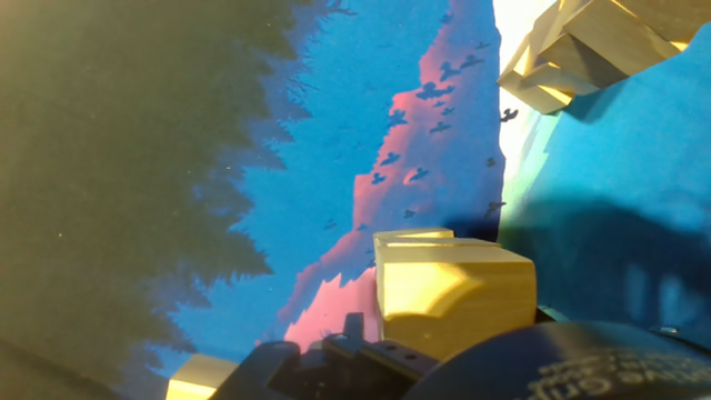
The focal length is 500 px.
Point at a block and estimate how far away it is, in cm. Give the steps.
Pixel: (460, 288)
Edge pixels: (382, 302), (536, 302)
Size in pixels = 536 - 382 = 154 px
Physical size ≈ 6.0 cm
Distance from the camera = focal length × physical size / size in pixels = 500 × 6.0 / 154 = 19.5 cm
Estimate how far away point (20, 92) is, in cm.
41.2
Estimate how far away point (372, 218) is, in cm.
42.5
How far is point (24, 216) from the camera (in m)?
0.41
